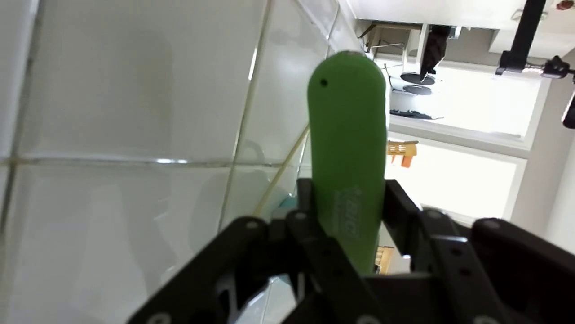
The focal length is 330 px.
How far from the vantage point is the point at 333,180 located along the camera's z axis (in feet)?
0.493

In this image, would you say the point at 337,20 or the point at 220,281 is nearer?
the point at 220,281

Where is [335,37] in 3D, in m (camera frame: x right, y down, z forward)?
(0.042, -0.114, 0.298)

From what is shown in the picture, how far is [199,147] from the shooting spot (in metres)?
0.163

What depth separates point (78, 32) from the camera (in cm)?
9.9

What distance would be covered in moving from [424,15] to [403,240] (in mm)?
3607

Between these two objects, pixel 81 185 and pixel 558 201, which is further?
pixel 558 201

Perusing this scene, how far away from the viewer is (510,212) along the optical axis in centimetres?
434.0

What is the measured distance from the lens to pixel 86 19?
0.327ft

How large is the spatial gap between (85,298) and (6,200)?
0.051 m

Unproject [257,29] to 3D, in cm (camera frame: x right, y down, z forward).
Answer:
(-1.8, -7.5, 18.4)

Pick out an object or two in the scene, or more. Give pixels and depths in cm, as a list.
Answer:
- lighter (348, 135): 14.0 cm

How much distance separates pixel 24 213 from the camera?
97mm

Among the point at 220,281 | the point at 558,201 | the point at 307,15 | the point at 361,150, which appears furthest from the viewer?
the point at 558,201

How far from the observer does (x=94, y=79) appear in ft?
0.350

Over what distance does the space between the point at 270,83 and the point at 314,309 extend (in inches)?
6.16

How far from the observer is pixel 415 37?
411.7 cm
